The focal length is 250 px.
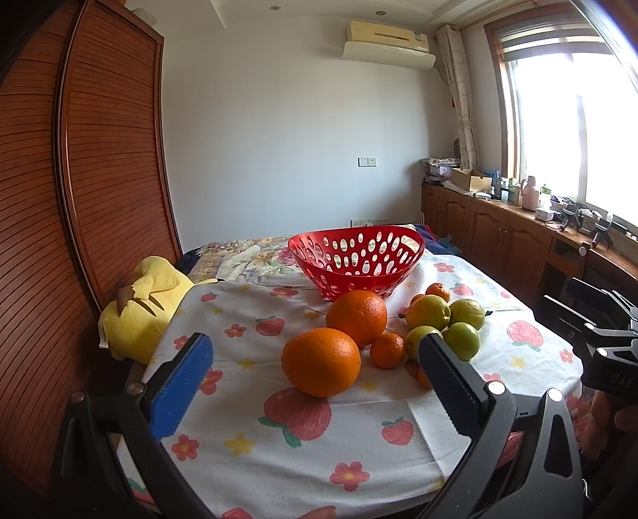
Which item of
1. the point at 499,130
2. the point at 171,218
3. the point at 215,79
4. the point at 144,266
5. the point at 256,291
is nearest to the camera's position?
the point at 256,291

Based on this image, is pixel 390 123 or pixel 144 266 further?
pixel 390 123

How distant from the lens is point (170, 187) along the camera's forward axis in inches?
77.17

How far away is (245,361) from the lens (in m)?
0.31

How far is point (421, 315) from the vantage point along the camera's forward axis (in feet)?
1.04

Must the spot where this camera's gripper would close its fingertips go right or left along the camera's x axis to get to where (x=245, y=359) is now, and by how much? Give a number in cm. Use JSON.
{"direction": "left", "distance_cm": 10.0}

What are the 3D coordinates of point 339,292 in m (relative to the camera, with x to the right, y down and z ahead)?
(0.036, 0.044, 0.382)

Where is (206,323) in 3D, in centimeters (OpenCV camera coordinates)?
(-19.5, 10.4, 39.4)

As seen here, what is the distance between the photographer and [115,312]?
1.509 feet

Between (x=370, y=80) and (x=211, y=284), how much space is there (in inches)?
88.51

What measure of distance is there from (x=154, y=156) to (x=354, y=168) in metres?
1.68

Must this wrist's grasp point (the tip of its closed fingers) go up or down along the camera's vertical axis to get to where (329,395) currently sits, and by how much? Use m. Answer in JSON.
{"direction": "down", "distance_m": 0.104}

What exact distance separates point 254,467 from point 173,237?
130.9 centimetres

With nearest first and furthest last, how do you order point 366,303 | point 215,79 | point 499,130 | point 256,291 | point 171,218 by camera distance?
point 366,303, point 256,291, point 171,218, point 499,130, point 215,79

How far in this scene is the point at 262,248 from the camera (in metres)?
1.42

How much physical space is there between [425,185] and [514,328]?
7.162 feet

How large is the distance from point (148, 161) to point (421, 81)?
2.42 metres

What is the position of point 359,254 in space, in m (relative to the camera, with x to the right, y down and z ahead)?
(0.094, -0.024, 0.536)

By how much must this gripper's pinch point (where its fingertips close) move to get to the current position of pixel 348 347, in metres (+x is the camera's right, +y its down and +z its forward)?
(0.033, 0.051, 0.114)

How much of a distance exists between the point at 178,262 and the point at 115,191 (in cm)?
60.3

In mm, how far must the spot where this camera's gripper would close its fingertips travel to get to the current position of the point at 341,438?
165

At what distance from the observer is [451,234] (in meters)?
1.88

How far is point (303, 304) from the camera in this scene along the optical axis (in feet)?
1.44

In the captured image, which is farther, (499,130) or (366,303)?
(499,130)

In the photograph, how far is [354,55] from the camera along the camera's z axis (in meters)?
1.56

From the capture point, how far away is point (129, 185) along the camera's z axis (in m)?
0.77
